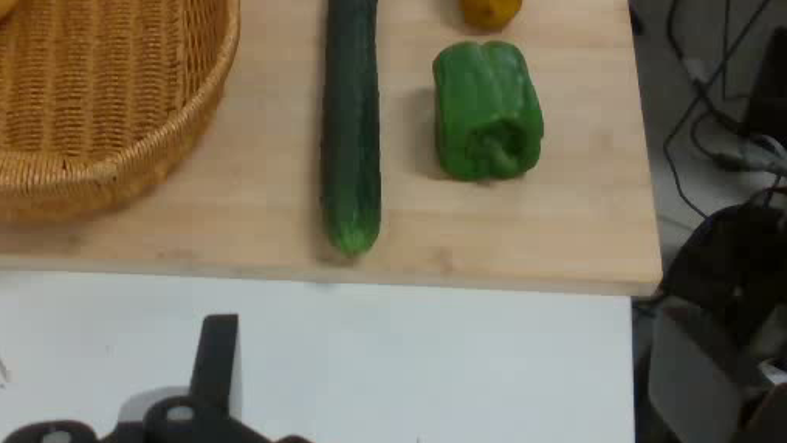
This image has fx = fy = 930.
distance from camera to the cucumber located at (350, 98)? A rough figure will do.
0.62 m
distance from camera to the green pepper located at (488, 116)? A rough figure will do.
0.57 m
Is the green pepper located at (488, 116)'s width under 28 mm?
No
